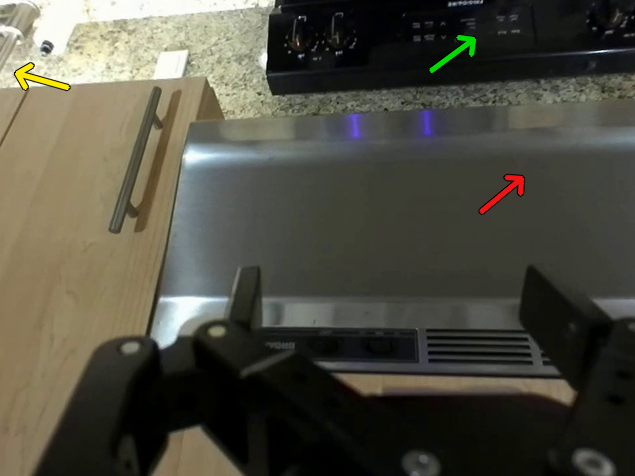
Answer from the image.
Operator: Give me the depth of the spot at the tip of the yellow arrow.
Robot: 43.2 inches
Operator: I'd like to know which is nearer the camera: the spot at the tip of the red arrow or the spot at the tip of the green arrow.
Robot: The spot at the tip of the red arrow
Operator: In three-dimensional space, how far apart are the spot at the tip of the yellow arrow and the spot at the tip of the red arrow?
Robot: 46.1 inches
